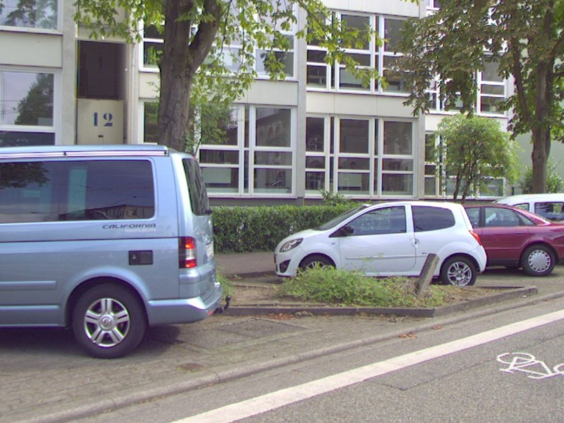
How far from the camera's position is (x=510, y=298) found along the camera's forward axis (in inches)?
366

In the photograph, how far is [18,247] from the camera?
5534 millimetres

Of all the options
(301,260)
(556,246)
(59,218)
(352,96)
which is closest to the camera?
(59,218)

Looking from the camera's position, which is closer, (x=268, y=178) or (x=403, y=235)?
(x=403, y=235)

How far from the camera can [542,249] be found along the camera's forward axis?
1256 cm

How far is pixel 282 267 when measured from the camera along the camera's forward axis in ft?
35.0

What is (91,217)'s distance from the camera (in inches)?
219

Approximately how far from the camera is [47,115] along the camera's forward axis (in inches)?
582

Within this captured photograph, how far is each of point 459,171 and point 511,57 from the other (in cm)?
913

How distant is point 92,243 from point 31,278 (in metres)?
0.66

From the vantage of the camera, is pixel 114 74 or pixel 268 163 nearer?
pixel 268 163

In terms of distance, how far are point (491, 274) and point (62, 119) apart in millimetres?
9899

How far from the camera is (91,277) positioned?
582 centimetres

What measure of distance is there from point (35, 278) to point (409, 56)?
12.8 m

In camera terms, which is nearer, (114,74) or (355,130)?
(114,74)

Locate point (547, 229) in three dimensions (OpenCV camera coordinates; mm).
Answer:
(5171, 317, 12603)

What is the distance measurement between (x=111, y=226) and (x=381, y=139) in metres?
18.4

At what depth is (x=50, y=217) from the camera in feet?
18.6

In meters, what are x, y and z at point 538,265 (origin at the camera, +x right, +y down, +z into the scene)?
(5.00, 1.02, 12.63)

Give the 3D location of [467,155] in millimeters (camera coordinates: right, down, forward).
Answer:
(7457, -2208, 25583)

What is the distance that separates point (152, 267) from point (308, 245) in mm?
5129

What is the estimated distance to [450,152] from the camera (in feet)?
88.0

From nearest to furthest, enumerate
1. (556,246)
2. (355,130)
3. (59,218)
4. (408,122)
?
(59,218) → (556,246) → (408,122) → (355,130)
